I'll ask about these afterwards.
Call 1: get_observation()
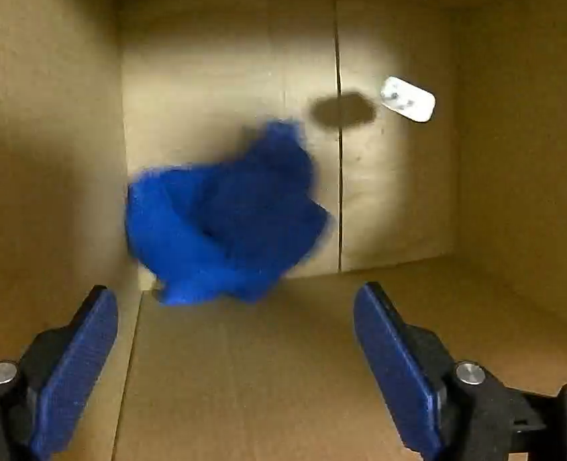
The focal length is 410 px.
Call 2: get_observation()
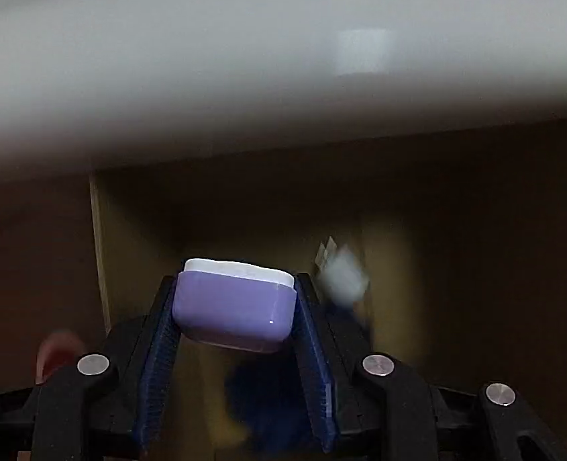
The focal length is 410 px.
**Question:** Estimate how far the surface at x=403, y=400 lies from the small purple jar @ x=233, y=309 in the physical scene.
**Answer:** 48 mm

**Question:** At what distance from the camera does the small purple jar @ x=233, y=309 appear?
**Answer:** 103 mm

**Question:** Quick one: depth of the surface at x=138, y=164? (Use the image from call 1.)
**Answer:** 303 mm

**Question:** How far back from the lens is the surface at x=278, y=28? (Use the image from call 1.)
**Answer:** 294 mm

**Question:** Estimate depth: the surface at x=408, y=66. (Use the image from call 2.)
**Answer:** 123 mm

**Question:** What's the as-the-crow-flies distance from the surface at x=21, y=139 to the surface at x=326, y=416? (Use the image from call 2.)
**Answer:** 114 mm

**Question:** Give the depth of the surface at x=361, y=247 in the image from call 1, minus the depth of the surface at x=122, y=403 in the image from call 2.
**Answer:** 293 mm

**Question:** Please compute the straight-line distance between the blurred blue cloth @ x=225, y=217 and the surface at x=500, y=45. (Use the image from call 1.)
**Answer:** 265 mm

